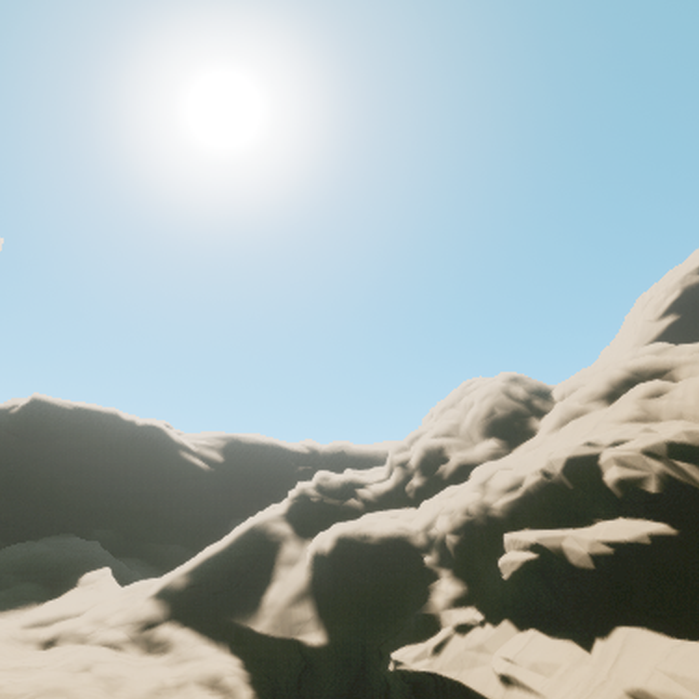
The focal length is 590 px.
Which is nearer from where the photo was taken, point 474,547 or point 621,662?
point 621,662

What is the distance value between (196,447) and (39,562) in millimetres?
22228

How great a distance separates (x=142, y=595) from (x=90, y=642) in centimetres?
402

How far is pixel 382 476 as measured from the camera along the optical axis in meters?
35.0

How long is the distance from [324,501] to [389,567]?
923cm

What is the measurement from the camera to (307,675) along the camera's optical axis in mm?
22891

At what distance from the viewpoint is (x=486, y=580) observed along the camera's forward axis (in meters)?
20.4

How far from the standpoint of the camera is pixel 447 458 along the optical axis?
3073 cm

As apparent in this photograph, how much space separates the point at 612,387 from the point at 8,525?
40.7m

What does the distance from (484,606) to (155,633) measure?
589 inches

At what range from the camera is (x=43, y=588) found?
30.4m

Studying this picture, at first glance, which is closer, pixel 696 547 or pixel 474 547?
pixel 696 547

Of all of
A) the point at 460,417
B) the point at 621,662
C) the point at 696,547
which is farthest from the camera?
the point at 460,417

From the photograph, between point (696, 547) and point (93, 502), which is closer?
point (696, 547)

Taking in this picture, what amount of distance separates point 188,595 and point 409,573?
11.3 metres

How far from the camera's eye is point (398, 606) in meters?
23.3

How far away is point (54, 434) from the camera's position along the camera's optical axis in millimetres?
45100

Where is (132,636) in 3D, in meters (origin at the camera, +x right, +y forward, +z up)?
(-9.68, 24.66, -12.88)

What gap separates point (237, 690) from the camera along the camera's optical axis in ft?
70.4

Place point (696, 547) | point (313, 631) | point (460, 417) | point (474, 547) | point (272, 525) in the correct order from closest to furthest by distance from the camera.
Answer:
point (696, 547), point (474, 547), point (313, 631), point (272, 525), point (460, 417)

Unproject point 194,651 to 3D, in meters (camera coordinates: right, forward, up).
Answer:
(-6.60, 23.51, -12.88)

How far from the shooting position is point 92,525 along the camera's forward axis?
4483 cm

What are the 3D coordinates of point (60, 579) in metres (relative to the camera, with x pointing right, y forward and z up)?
(-16.56, 31.81, -13.22)
